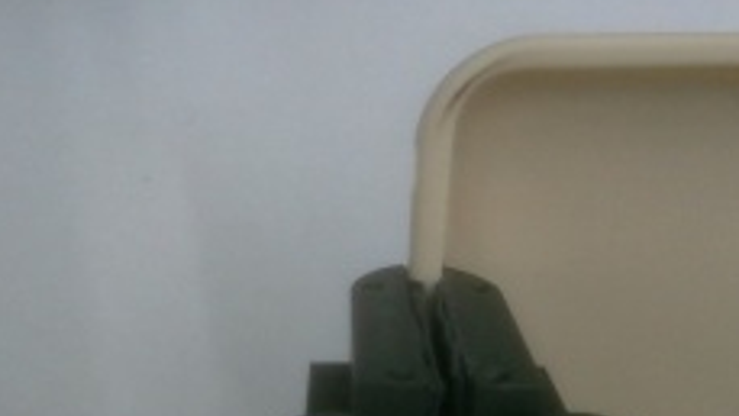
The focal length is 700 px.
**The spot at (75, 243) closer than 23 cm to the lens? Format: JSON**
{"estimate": true}

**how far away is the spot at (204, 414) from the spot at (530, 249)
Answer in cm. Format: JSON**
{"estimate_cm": 9.7}

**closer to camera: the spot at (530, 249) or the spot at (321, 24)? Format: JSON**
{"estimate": "spot at (530, 249)"}

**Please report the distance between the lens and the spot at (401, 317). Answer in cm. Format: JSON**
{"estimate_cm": 9.0}

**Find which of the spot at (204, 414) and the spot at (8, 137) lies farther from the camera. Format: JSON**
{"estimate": "spot at (8, 137)"}

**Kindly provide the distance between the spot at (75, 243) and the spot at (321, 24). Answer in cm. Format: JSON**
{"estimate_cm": 10.4}

